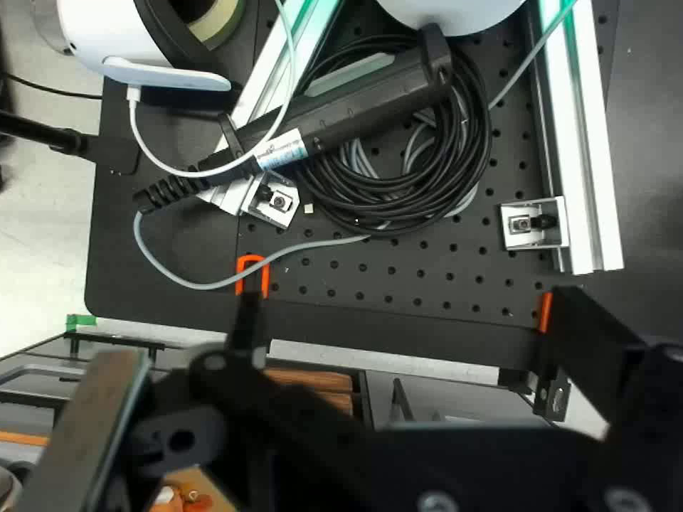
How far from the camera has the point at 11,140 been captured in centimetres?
119.2

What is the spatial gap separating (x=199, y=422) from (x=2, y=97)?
1.342 meters

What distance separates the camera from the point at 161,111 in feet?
1.820

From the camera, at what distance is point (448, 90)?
1.447ft

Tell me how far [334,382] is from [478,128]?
0.793 metres

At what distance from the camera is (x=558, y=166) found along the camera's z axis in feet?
1.608

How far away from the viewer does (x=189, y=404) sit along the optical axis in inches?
4.33

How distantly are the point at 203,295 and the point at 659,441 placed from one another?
52.7cm

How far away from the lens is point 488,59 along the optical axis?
52.1cm

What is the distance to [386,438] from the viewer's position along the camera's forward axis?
0.266 feet

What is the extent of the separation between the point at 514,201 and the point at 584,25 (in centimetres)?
16.7

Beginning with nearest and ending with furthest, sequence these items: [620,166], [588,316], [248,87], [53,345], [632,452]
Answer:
[632,452] → [588,316] → [248,87] → [620,166] → [53,345]

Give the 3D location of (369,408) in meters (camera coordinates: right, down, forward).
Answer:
(0.056, 0.311, 1.065)

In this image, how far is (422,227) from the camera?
521mm

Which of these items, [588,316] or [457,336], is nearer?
[588,316]

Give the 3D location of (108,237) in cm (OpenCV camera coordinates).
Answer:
(-26.0, -2.1, 57.5)

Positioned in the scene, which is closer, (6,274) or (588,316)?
(588,316)

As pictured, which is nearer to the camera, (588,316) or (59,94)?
(588,316)

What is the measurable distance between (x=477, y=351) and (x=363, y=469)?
19.77 inches

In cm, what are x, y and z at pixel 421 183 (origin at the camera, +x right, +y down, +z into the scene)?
(7.8, -7.1, 51.4)

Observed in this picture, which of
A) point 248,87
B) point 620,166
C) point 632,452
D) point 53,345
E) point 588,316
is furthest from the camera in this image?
point 53,345

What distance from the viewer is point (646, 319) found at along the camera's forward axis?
0.549 meters

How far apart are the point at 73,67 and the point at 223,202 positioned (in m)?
0.886
